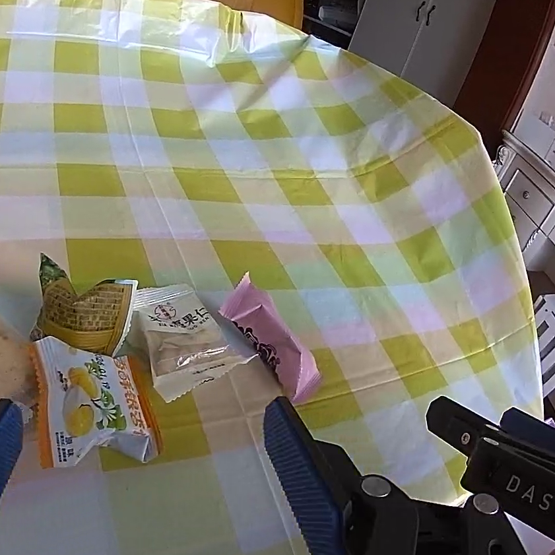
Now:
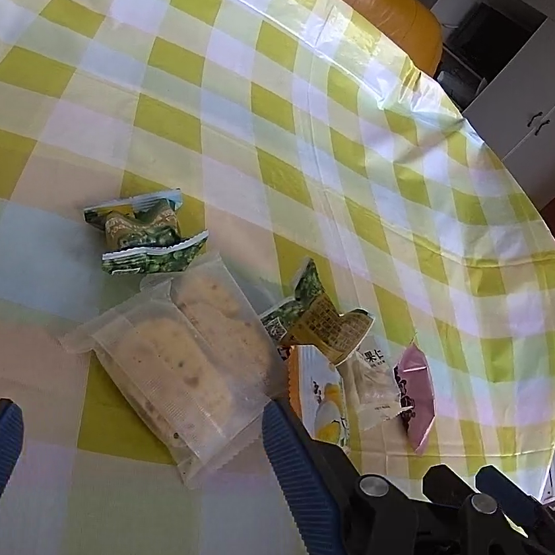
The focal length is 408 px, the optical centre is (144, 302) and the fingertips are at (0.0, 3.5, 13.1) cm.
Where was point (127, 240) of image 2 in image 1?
out of view
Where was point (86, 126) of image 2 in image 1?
out of view
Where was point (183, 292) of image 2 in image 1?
out of view
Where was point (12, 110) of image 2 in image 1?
out of view
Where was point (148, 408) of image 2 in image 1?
out of view
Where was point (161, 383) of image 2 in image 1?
out of view
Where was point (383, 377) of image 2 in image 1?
[211, 334]
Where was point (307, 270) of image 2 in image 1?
[41, 264]
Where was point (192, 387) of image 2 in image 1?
out of view
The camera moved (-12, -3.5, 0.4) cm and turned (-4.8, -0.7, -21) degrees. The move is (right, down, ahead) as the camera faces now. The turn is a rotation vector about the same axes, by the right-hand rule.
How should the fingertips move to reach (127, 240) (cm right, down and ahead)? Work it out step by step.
Same point in image 1: out of view, so can't triangulate
Depth ~ 17.3 cm
Right of the camera = (x - centre x) * depth / focal length = (127 - 144) * 17.3 / 408 = -0.7 cm
Down from the camera = (y - centre y) * depth / focal length = (240 - 302) * 17.3 / 408 = -2.6 cm
From the fingertips = (right, down, depth) - fingertips = (-0.7, -2.6, 17.3) - (0.0, 3.5, 13.1) = (-0.7, -6.1, 4.2) cm
Would the fingertips close on that exact spot? no
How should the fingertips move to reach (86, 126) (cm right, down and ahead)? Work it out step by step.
Same point in image 1: out of view, so can't triangulate
Depth ~ 25.3 cm
Right of the camera ~ -3.8 cm
Down from the camera ~ -11.8 cm
From the fingertips = (right, down, depth) - fingertips = (-3.8, -11.8, 25.3) - (0.0, 3.5, 13.1) = (-3.8, -15.3, 12.2) cm
Would the fingertips close on that exact spot? no
